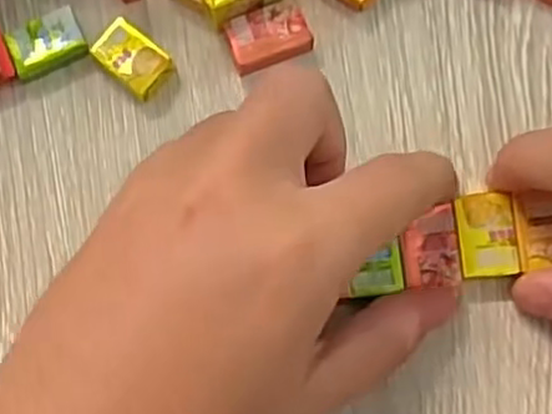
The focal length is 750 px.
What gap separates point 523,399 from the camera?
232 mm

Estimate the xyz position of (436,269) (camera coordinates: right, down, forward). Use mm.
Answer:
(47, 19, 234)

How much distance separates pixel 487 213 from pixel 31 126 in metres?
0.15

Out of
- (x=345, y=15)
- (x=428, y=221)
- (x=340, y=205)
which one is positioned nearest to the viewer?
(x=340, y=205)

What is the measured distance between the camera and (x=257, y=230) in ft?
0.59

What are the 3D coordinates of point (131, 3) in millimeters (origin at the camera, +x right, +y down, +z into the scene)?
(-51, -71, 266)

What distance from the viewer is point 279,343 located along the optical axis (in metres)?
0.18

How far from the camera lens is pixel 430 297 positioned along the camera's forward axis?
0.733ft

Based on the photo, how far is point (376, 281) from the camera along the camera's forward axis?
0.23 metres

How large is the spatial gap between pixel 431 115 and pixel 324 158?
5.0 cm

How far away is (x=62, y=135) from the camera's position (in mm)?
256

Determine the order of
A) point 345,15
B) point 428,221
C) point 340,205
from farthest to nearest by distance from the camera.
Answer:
point 345,15, point 428,221, point 340,205

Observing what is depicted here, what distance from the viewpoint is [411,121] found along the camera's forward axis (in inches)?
10.03

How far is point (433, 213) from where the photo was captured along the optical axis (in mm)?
238

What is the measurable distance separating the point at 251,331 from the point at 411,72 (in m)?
0.12

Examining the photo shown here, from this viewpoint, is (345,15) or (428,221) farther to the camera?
(345,15)

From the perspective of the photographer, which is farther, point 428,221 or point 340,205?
point 428,221

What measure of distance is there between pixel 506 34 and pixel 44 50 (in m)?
0.15

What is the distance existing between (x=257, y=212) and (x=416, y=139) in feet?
0.29

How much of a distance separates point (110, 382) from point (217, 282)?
35 mm

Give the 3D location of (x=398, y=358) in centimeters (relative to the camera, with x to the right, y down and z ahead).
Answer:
(3.3, 4.2, 21.1)

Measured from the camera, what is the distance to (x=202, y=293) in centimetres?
17.5

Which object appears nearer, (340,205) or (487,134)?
(340,205)
